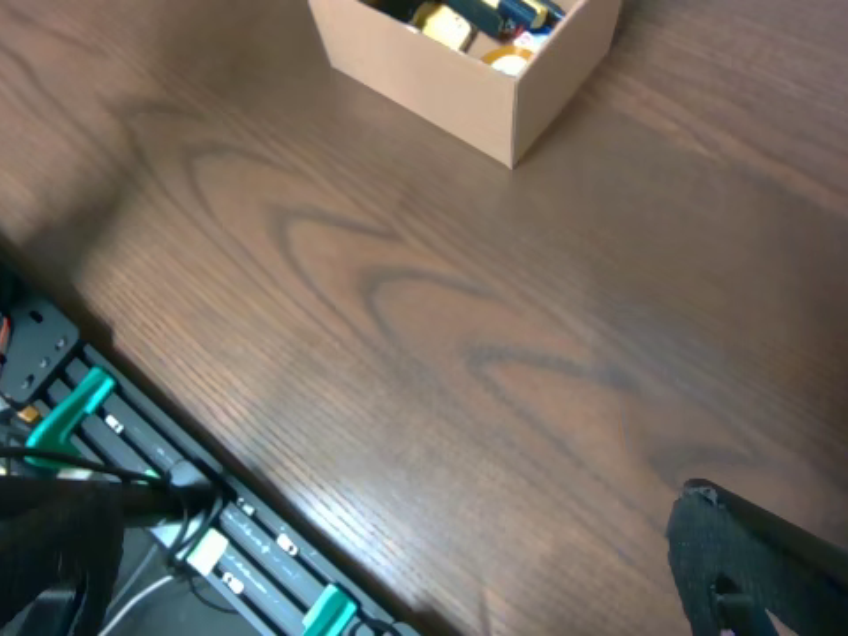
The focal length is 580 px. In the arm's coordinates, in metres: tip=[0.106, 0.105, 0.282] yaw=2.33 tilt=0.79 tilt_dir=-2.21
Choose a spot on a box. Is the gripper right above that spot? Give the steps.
Box: pixel (495, 108)
Going straight down, the gripper lands at: (466, 524)
Gap right in the image ≈ 0.034 m
Gap up in the image ≈ 0.267 m
Image right, in the arm's axes = (cos(yaw), sin(yaw)) = (cos(2.33), sin(2.33)) = (-0.688, 0.725)
Image up, in the arm's axes = (-sin(yaw), cos(yaw)) = (-0.725, -0.688)
Move = gap right * image right + gap up * image up = 0.034 * (-0.688, 0.725) + 0.267 * (-0.725, -0.688) = (-0.217, -0.159) m
New position = tip + move = (0.106, 0.105) + (-0.217, -0.159) = (-0.111, -0.054) m
Length of the move = sqrt((-0.217)^2 + (-0.159)^2) = 0.269 m
Lined up (within 0.02 m)? 0.269 >= 0.02, so no
